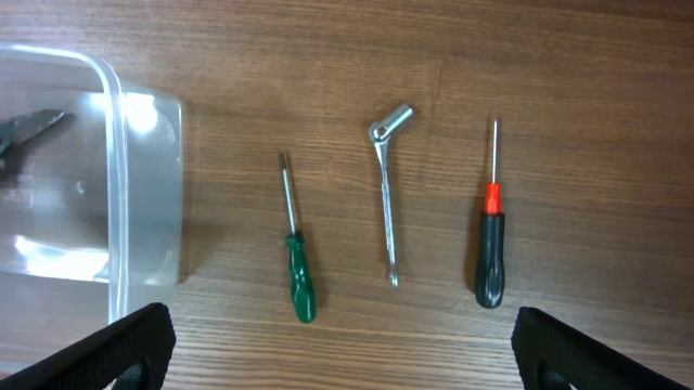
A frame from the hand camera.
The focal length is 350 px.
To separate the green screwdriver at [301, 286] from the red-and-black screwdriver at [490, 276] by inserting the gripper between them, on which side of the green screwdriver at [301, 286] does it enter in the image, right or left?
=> Right.
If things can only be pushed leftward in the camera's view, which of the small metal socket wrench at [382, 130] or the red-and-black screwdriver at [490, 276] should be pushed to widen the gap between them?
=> The small metal socket wrench.
